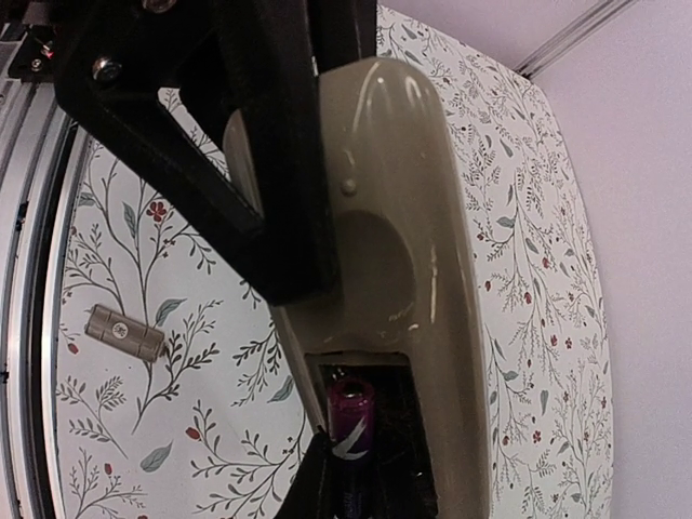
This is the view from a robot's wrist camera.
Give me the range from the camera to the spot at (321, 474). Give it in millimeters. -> That's 68 mm.
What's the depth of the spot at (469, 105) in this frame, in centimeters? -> Somewhere near 48.0 cm.
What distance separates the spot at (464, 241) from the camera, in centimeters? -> About 6.5 cm from the camera.
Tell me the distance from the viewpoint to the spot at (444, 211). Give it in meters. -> Maybe 0.063 m.
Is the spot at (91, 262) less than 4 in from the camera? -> no
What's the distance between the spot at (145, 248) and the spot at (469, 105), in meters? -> Looks like 0.453 m.
